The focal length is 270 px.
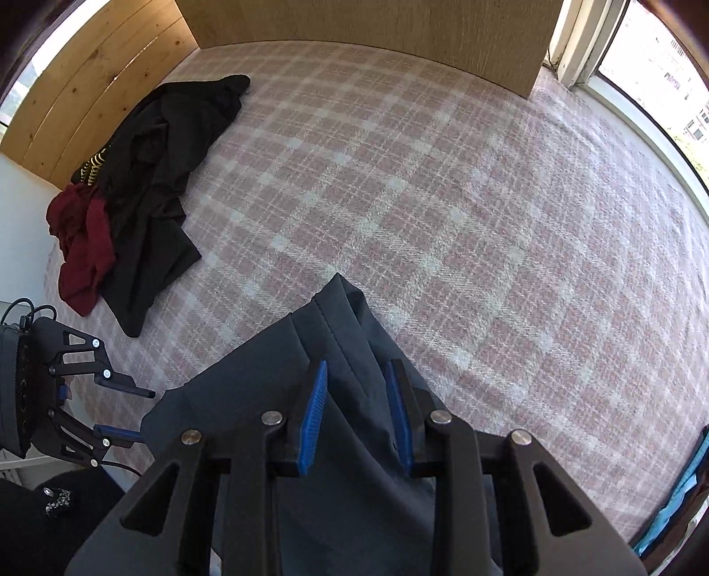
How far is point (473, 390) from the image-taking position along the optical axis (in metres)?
0.16

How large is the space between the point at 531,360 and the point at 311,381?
151 mm

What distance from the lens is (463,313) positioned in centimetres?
16.9

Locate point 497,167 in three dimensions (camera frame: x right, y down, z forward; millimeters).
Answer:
(112, -99, 178)

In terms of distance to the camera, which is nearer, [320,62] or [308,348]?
[308,348]

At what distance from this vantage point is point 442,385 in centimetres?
16.5

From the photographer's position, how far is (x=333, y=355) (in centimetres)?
16.0

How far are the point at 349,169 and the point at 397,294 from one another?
4.05 inches

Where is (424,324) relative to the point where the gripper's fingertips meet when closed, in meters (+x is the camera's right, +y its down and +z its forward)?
(0.044, -0.016, 0.043)

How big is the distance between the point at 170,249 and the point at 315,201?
13.8 cm

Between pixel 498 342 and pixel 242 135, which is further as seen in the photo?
pixel 242 135

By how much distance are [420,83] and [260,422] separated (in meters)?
0.28

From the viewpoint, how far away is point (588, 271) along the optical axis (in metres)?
0.16

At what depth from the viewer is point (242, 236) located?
204 mm

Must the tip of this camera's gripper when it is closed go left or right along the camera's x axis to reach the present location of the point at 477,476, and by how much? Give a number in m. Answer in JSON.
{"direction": "right", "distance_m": 0.029}

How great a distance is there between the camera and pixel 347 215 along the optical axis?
0.19 m

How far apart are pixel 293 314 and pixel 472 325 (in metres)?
0.12

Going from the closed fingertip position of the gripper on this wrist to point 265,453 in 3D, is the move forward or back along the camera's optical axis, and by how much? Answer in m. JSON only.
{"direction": "back", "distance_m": 0.069}

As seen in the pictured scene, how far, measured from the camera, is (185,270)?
20.8 cm

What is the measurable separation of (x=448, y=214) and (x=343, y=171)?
0.281ft

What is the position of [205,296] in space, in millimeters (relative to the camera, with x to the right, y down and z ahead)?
(-123, 3, 203)

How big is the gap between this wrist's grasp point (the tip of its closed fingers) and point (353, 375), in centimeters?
2.9

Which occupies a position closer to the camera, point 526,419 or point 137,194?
point 526,419

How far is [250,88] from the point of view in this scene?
0.770 feet

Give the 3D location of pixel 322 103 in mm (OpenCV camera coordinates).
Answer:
(-31, -179, 212)
